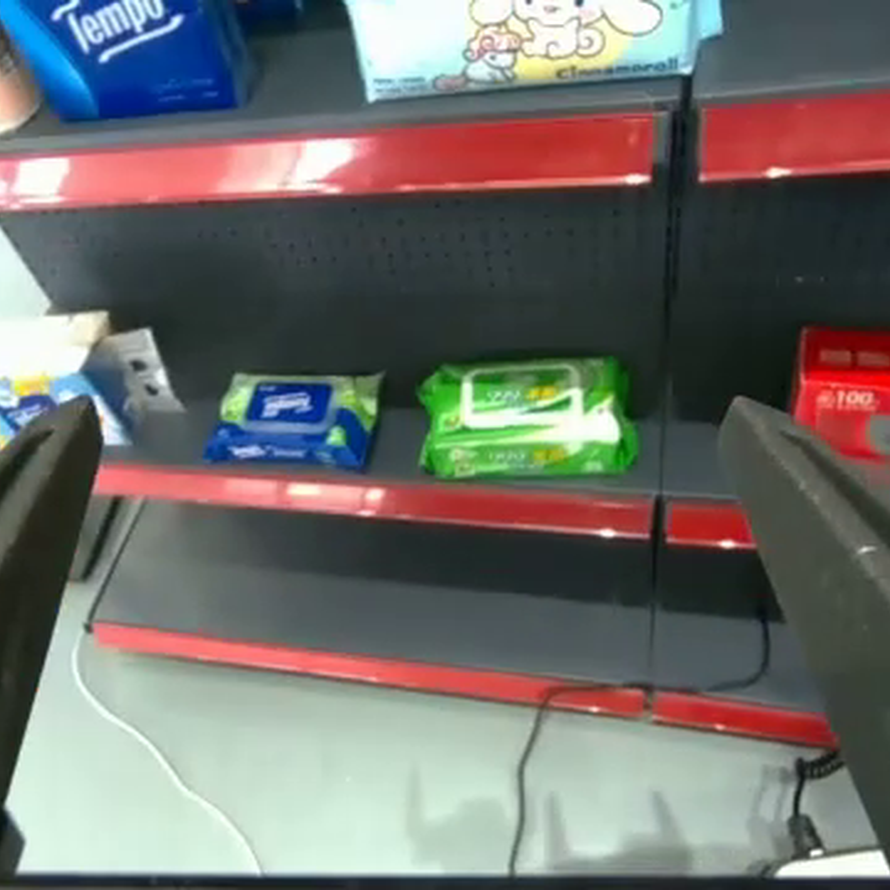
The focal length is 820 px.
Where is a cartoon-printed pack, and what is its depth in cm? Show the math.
Location: (441, 45)
Edges: (359, 50), (695, 50)
Span in the image = 695 - 359 = 336 px
Actual span ≈ 19.9 cm
Depth = focal length × actual span / span in the image = 820 × 19.9 / 336 = 48.6 cm
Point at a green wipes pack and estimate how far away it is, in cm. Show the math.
Location: (522, 416)
Edges: (432, 422), (620, 415)
Span in the image = √((620 - 432)² + (422 - 415)²) = 188 px
Actual span ≈ 17.4 cm
Depth = focal length × actual span / span in the image = 820 × 17.4 / 188 = 75.9 cm
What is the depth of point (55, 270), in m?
1.053
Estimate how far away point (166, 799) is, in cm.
114.3
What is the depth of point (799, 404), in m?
0.694
